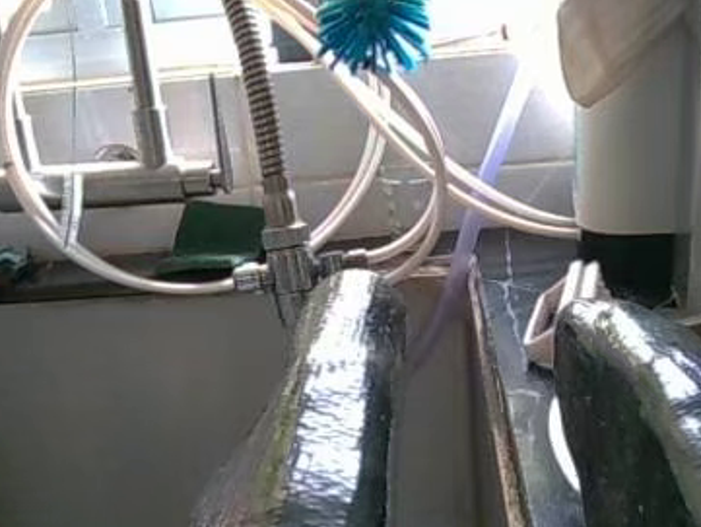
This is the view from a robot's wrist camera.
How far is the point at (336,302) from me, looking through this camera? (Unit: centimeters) 9
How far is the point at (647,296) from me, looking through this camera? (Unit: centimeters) 40
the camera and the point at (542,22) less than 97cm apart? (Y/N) Y
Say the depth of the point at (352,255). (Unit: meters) 0.42
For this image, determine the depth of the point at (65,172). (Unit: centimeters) 54
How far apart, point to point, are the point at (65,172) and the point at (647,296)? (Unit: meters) 0.38
